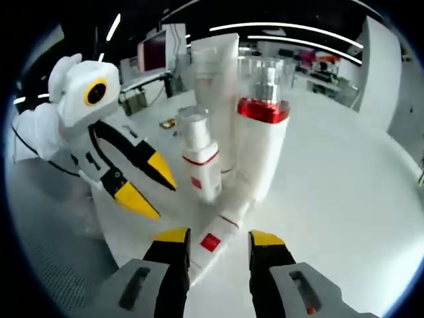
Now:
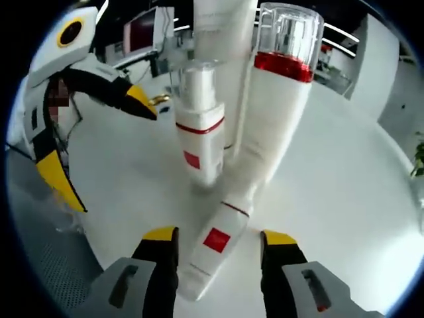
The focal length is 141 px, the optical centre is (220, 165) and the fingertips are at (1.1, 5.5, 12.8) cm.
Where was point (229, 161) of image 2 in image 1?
[227, 182]
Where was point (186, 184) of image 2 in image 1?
[194, 199]
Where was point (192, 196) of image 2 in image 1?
[200, 208]
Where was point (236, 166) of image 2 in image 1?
[232, 187]
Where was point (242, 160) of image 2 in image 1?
[236, 183]
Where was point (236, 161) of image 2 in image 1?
[233, 183]
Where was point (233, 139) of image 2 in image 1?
[231, 164]
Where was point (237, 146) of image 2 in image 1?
[234, 170]
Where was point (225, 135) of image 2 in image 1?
[221, 163]
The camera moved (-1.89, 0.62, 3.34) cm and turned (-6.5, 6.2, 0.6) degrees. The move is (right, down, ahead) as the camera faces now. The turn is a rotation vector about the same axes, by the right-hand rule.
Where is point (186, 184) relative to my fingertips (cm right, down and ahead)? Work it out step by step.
In image 1: (194, 199)
Lens distortion: small
Without the rotation = (194, 199) rotated by (6.5, -6.2, -0.6) degrees = (179, 183)
Parallax in x = 179 - 186 = -7 px, too small to triangulate
Depth by eye ≈ 15.1 cm
Right of the camera ≈ -3.8 cm
Down from the camera ≈ 2.1 cm
Offset = (right, down, depth) - fingertips = (-3.8, 2.1, 15.1) - (1.1, 5.5, 12.8) = (-4.9, -3.4, 2.3) cm
Would closing now pinch that exact spot? no
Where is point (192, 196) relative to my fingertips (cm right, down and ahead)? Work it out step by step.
In image 1: (200, 208)
Lens distortion: small
Without the rotation = (200, 208) rotated by (6.5, -6.2, -0.6) degrees = (185, 192)
Parallax in x = 185 - 192 = -7 px, too small to triangulate
Depth by eye ≈ 14.3 cm
Right of the camera ≈ -3.0 cm
Down from the camera ≈ 3.2 cm
Offset = (right, down, depth) - fingertips = (-3.0, 3.2, 14.3) - (1.1, 5.5, 12.8) = (-4.1, -2.3, 1.5) cm
Would closing now pinch that exact spot? no
